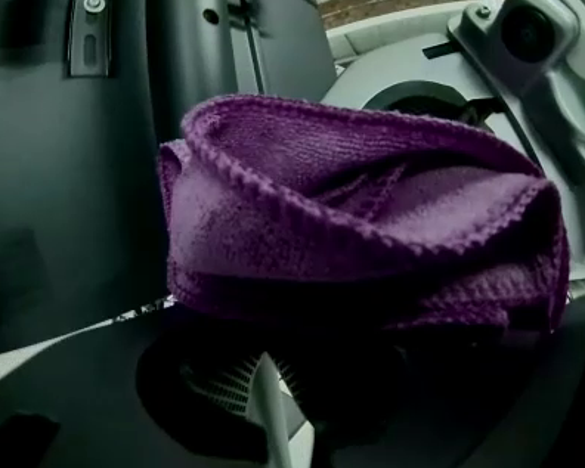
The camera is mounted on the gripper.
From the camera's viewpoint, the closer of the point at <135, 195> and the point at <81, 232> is the point at <81, 232>.
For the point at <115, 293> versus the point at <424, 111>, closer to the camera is the point at <424, 111>.
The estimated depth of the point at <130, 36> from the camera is 103 mm.
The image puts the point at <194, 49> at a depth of 87 mm.
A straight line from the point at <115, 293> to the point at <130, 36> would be 205 mm long.
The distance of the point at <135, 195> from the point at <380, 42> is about 2034 mm.
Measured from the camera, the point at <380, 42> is 1306 mm away.
